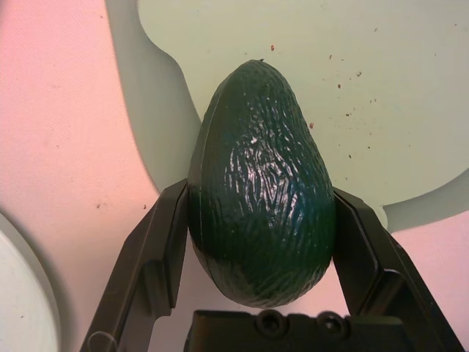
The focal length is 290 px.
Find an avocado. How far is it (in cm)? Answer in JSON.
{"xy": [262, 208], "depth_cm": 9.2}
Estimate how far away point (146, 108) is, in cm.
13.6
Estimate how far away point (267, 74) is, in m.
0.104
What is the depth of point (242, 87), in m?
0.101
